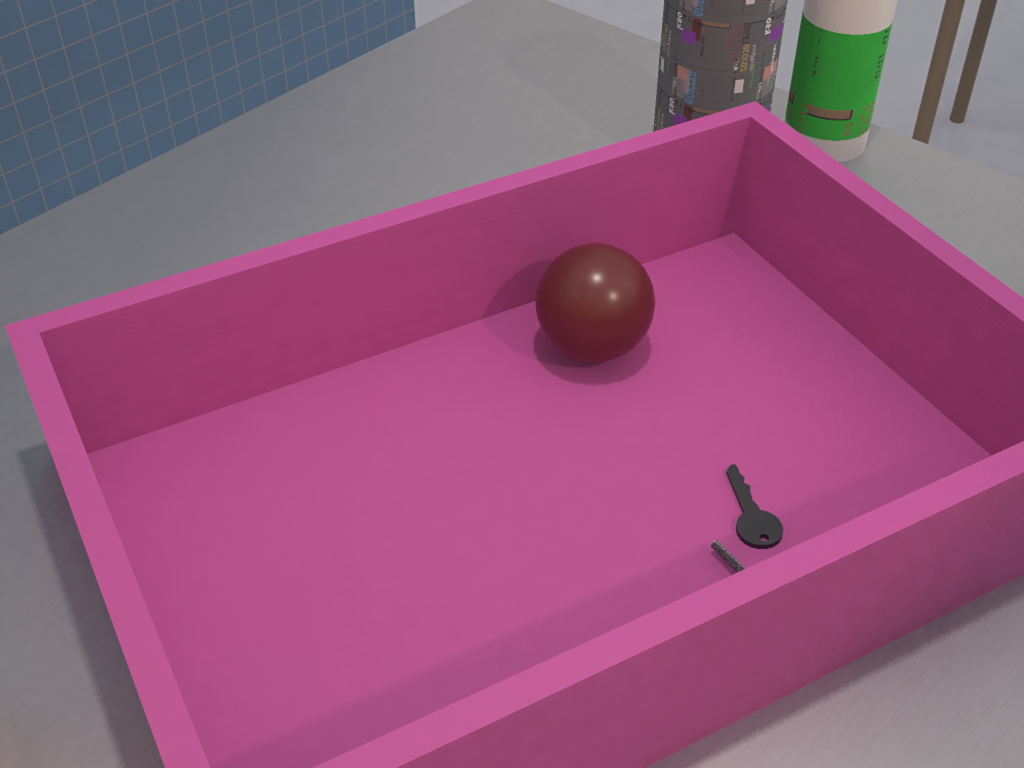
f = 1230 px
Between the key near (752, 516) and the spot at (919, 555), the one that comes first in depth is the spot at (919, 555).
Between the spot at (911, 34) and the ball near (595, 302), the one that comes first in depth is the ball near (595, 302).
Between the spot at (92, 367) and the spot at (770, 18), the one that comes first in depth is the spot at (92, 367).
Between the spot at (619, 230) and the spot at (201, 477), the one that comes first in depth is the spot at (201, 477).
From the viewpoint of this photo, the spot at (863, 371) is 58.8 cm away.
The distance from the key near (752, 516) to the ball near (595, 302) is 11.9 cm.
